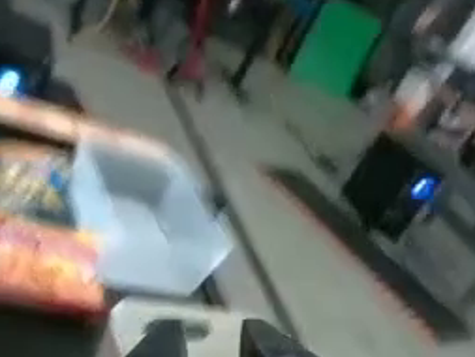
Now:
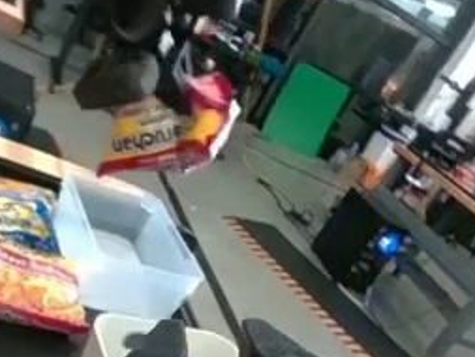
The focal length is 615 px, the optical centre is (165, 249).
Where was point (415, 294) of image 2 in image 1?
[451, 239]
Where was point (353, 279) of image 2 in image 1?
[385, 225]
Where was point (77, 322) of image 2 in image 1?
[93, 305]
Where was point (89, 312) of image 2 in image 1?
[107, 293]
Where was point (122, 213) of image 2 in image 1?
[142, 177]
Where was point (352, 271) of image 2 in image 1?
[383, 218]
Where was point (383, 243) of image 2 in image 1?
[416, 188]
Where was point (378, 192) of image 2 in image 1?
[411, 135]
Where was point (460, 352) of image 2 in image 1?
out of view
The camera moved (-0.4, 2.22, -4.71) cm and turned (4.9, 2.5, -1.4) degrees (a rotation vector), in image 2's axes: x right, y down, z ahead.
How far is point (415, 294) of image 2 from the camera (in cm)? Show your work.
Same point in image 1: (451, 239)
Lens distortion: small
With the camera's turn undone = (451, 239) rotated by (-4.9, -2.5, 1.4) degrees = (419, 298)
Parallax in x = 419 - 415 = 4 px, too small to triangulate
Depth: about 356.9 cm
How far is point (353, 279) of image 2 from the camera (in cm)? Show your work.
Same point in image 1: (385, 225)
Lens distortion: small
With the camera's turn undone = (385, 225) rotated by (-4.9, -2.5, 1.4) degrees = (355, 283)
Parallax in y = 283 - 279 = 4 px, too small to triangulate
Depth: about 359.2 cm
